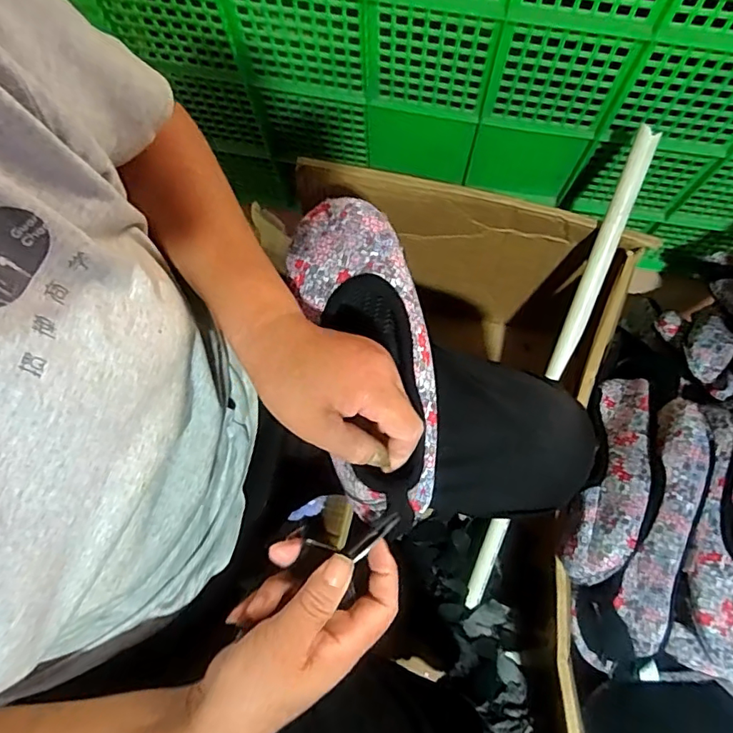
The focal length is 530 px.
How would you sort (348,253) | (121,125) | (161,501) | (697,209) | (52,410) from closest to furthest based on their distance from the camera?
(52,410), (121,125), (161,501), (348,253), (697,209)

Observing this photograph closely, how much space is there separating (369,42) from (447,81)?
100 mm

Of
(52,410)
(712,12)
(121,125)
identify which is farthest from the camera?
(712,12)

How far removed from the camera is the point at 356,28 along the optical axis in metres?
0.568

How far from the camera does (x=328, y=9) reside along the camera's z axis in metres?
0.555

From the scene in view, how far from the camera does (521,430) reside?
399 mm

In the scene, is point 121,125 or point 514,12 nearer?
point 121,125

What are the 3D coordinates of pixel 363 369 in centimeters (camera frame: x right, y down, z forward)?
(-0.2, 0.2, 32.0)

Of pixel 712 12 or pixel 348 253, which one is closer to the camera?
pixel 348 253

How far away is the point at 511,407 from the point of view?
0.404 meters

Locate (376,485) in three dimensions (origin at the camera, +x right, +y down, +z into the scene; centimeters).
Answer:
(0.7, 7.7, 34.1)

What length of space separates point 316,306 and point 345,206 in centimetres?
8.2

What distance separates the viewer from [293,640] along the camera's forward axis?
0.936ft

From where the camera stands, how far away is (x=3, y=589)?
0.260 m

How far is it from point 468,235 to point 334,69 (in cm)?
25.5

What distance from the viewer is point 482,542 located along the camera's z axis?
747 millimetres

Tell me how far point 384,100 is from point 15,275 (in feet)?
1.753

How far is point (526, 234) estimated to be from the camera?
0.665 m

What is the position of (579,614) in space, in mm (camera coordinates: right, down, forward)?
(252, 293, 612)

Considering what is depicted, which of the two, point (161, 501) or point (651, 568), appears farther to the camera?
point (651, 568)

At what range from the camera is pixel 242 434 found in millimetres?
428

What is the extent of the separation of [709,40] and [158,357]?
575mm

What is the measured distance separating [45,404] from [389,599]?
0.220 m
